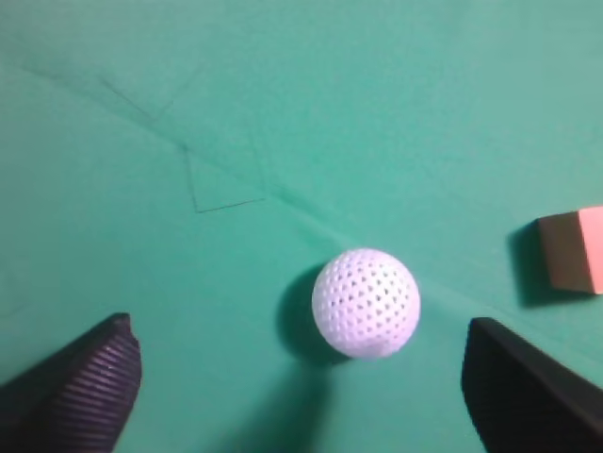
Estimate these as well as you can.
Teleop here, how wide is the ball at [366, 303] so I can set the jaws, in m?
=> 0.042 m
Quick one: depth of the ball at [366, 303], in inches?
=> 6.5 in
